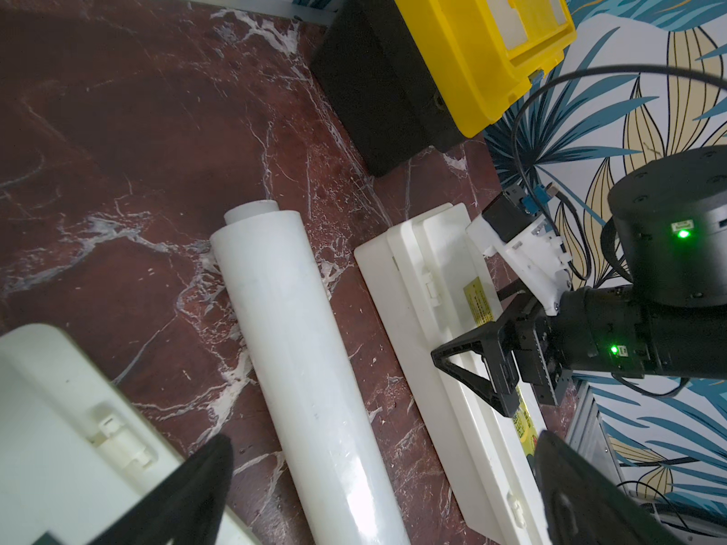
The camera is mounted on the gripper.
Please report the left/right offset of the roll @ (263, 254) from the gripper.

left: 3.2 in

What's the distance from my viewpoint to the roll @ (263, 254)?

about 8.2 in

